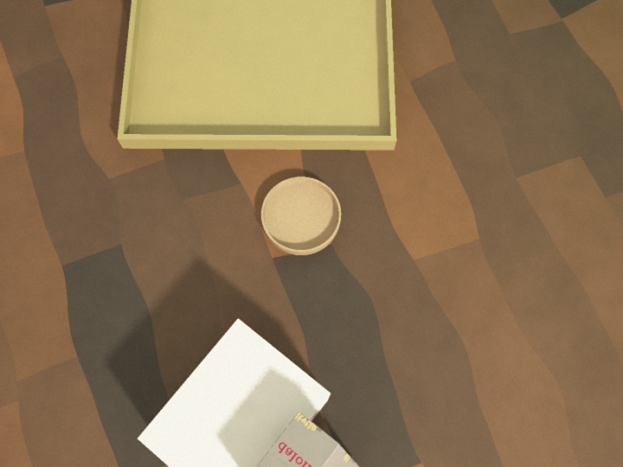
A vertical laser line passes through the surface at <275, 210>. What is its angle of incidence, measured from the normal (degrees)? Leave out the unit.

0

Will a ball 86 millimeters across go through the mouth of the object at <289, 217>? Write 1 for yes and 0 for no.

0

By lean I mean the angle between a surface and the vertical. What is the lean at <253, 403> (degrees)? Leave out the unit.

90

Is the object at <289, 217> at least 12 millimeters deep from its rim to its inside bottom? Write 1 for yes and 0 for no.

0

